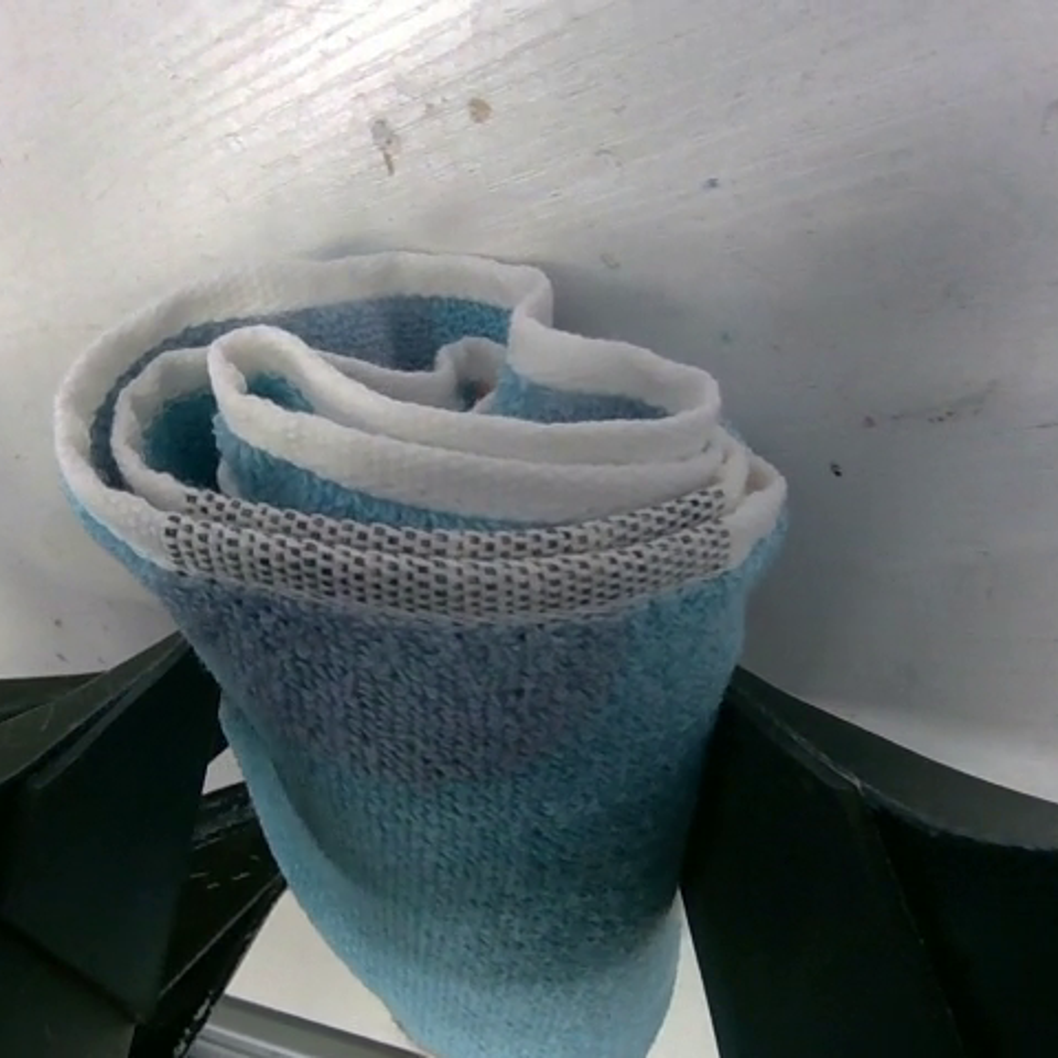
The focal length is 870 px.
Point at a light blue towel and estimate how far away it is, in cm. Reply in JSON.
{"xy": [455, 538], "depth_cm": 8.3}
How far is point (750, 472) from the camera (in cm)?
9.7
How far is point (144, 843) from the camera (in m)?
0.111
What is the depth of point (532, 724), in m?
0.092
